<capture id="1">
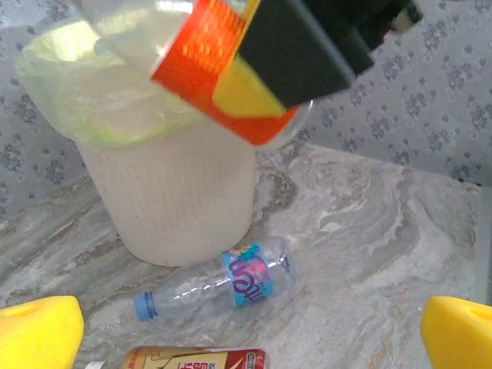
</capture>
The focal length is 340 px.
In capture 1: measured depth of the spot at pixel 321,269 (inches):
18.8
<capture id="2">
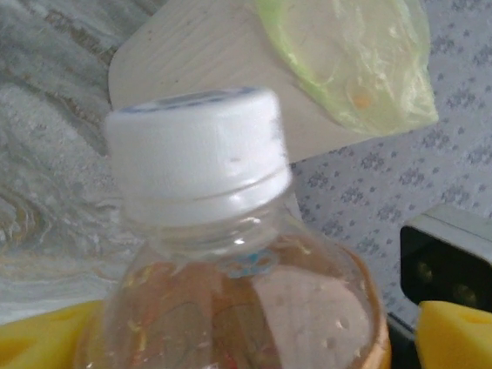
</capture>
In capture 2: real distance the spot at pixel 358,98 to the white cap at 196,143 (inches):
9.1
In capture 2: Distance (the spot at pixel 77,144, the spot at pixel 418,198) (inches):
24.4
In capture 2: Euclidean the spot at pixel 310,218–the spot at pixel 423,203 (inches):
9.8
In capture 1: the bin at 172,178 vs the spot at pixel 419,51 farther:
spot at pixel 419,51
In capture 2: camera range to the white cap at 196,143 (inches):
3.1
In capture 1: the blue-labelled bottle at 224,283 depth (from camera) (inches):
16.4
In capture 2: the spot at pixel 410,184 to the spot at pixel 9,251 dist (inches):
26.4
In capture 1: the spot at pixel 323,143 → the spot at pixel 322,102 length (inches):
4.0
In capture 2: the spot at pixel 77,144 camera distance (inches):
13.5
